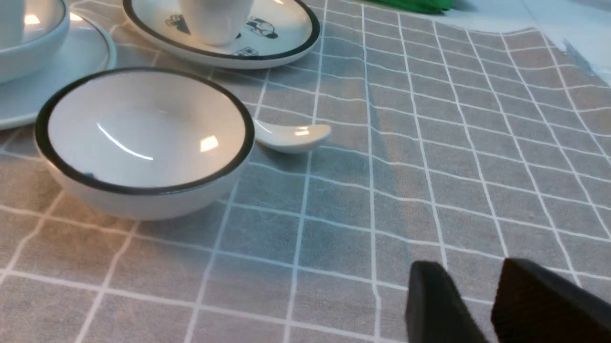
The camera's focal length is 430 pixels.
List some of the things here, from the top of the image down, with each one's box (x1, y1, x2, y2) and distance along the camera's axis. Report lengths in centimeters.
- white plate: [123, 0, 320, 69], 45.3 cm
- white bowl: [0, 0, 70, 84], 31.0 cm
- white plate: [0, 13, 116, 130], 35.3 cm
- white bowl: [35, 68, 254, 220], 27.6 cm
- white ceramic spoon: [255, 121, 332, 154], 32.7 cm

